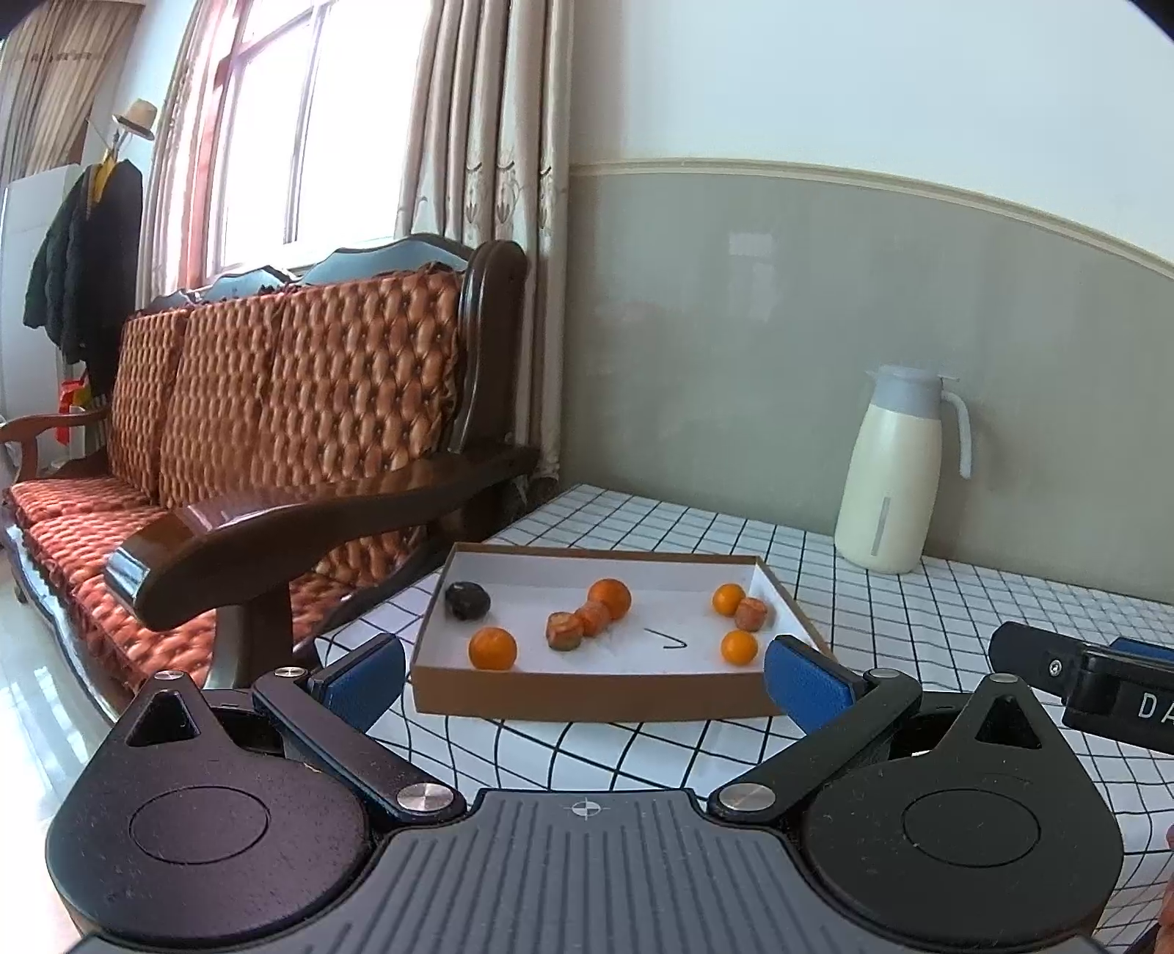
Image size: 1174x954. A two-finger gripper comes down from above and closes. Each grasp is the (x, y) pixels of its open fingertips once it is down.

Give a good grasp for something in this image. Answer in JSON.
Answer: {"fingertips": [[575, 604], [642, 618]]}

